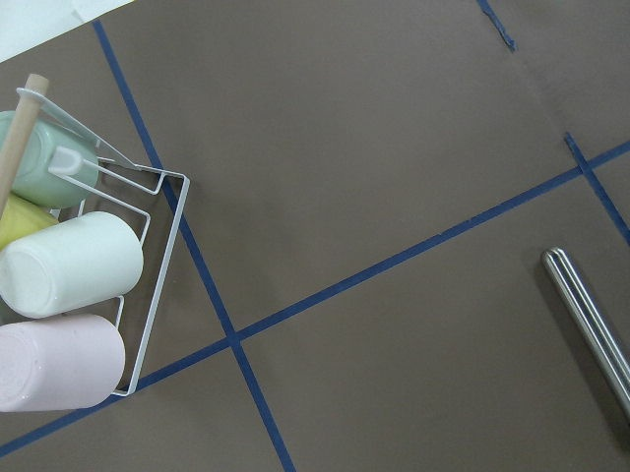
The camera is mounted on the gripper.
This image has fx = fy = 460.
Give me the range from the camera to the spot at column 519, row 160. 18.7 inches from the camera.
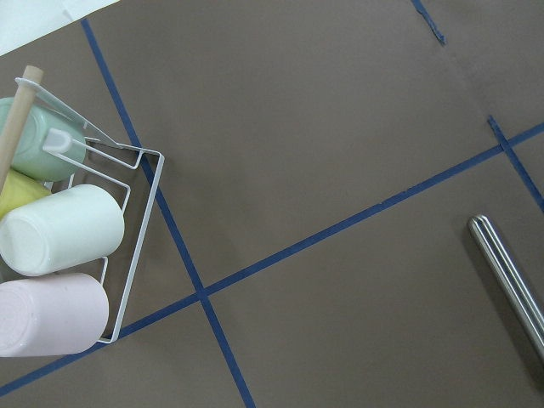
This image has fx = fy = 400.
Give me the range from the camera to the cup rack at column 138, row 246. 18.5 inches from the camera.
